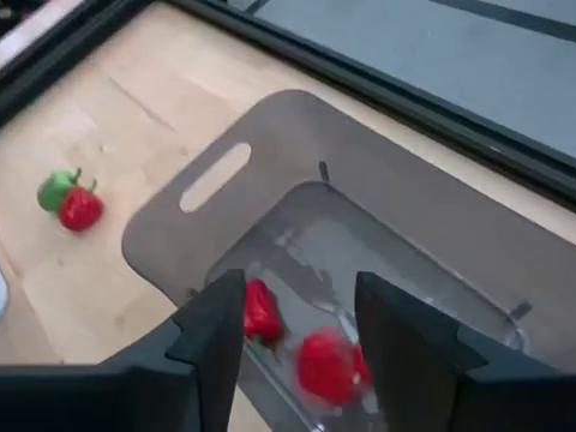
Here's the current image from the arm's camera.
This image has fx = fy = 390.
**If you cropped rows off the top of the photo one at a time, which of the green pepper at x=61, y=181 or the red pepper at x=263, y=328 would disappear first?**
The green pepper

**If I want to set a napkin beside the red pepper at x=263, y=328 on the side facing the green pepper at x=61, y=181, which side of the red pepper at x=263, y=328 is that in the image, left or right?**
Left

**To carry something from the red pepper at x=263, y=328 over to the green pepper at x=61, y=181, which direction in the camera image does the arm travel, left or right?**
Left

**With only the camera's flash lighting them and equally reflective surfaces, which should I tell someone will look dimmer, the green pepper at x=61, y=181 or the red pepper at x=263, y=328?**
The green pepper

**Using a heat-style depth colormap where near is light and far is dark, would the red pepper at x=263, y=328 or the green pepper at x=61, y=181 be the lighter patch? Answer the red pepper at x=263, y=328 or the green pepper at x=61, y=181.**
The red pepper

